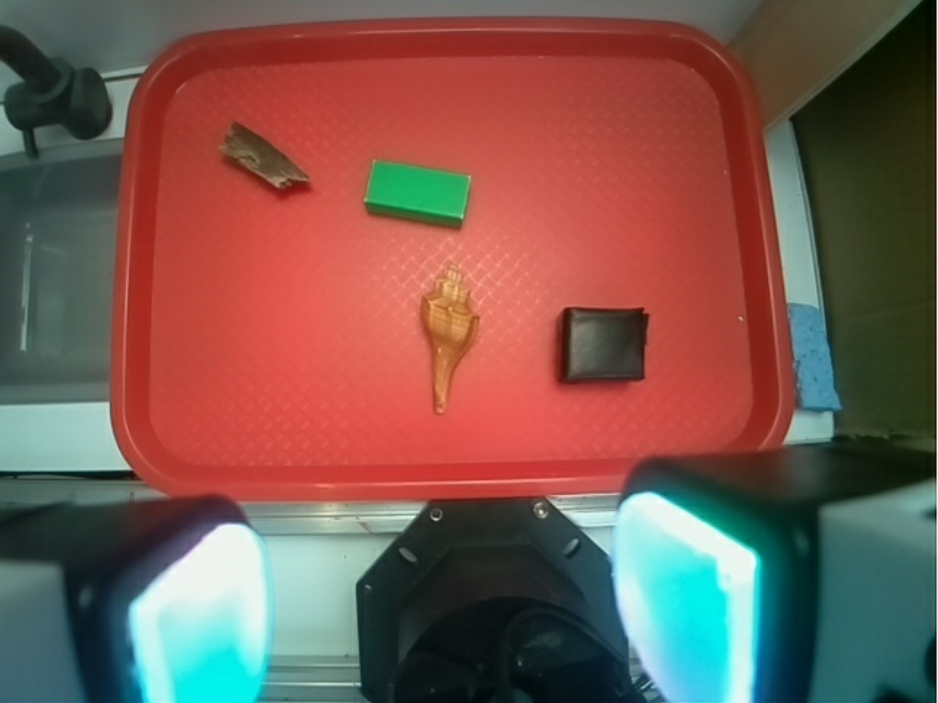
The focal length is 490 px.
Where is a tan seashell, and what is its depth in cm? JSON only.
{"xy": [450, 337], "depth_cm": 27.5}
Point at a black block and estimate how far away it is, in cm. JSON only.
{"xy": [604, 344], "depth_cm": 27.3}
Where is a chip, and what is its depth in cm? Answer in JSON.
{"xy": [266, 160], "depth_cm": 29.0}
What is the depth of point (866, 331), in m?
0.267
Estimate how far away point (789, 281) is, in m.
0.294
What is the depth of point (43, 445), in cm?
29.6
